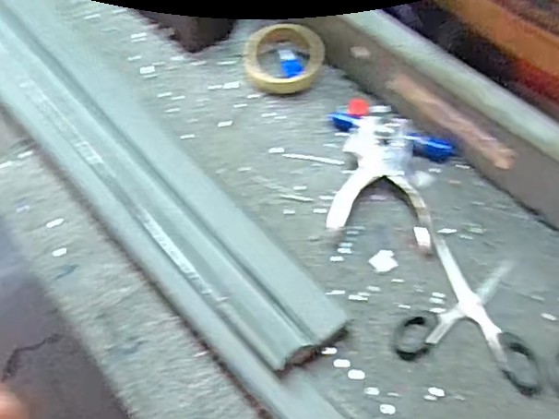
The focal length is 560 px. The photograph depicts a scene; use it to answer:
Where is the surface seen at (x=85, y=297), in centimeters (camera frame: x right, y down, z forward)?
(-18.1, 8.2, 52.7)

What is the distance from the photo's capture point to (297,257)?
1.775 feet

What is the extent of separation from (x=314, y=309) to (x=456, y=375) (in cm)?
13.2

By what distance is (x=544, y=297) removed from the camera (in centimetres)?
51.5

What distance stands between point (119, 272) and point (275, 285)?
0.152 metres

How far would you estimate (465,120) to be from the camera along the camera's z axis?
56.9 cm

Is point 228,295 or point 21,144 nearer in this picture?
point 228,295

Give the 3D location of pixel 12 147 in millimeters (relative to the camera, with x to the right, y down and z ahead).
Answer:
(-297, -69, 629)

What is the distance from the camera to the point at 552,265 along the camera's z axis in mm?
533

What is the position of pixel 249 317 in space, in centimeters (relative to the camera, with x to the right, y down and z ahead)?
(-2.5, 9.0, 47.1)

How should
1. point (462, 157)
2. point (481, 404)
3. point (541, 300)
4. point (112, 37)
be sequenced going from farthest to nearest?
1. point (112, 37)
2. point (462, 157)
3. point (541, 300)
4. point (481, 404)

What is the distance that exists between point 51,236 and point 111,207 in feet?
0.228

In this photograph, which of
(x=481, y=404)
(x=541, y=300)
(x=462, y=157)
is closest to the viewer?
(x=481, y=404)

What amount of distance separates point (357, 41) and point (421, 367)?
35.3 cm

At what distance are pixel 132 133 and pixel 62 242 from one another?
137 millimetres

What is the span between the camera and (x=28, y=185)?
23.10 inches

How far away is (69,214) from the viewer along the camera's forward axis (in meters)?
0.574

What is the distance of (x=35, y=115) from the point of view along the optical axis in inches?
23.97

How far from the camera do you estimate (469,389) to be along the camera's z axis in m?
0.473

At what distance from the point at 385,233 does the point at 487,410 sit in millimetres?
184

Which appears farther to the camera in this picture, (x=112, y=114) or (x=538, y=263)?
(x=112, y=114)

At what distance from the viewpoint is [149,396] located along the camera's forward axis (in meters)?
0.474

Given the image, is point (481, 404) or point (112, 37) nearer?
point (481, 404)
